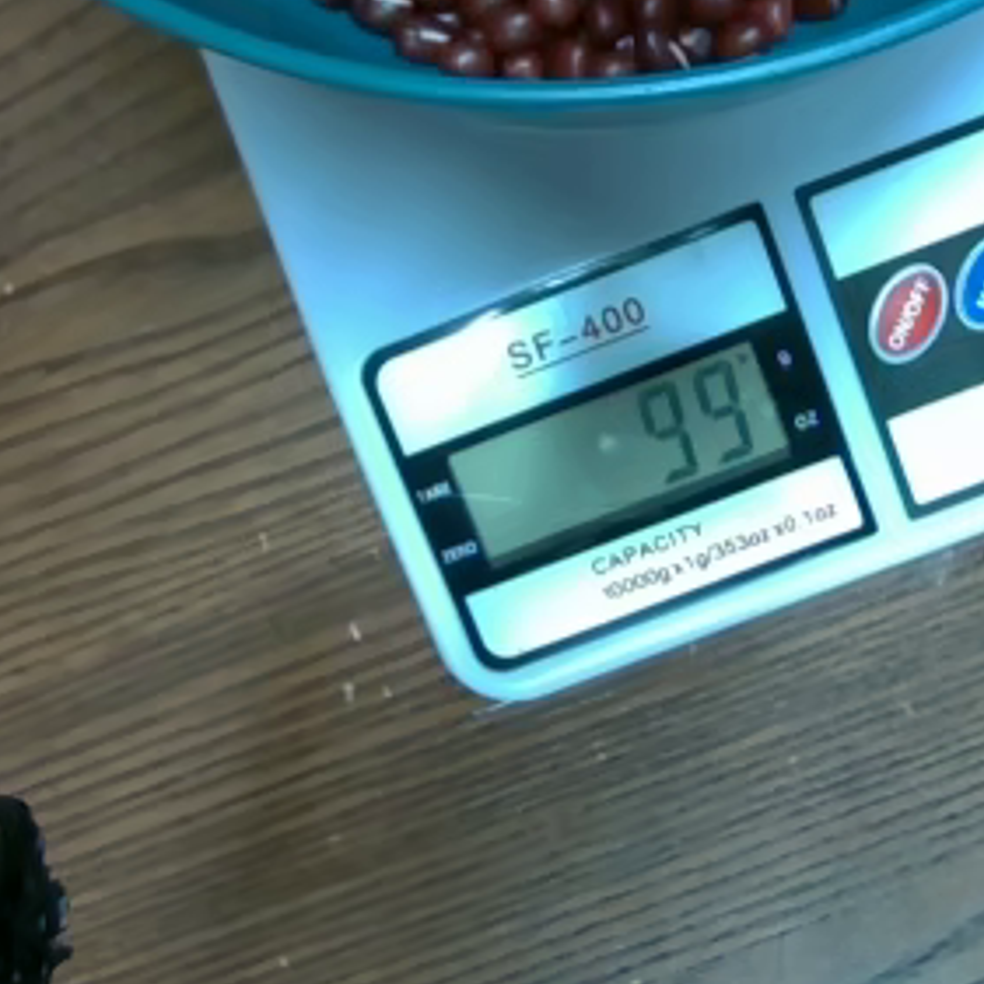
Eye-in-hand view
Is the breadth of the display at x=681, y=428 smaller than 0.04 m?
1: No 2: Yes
2: Yes
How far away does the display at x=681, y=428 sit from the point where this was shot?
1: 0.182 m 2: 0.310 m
1: 0.182 m
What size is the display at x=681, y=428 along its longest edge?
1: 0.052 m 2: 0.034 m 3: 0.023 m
1: 0.052 m
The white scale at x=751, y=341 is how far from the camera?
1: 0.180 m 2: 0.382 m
1: 0.180 m
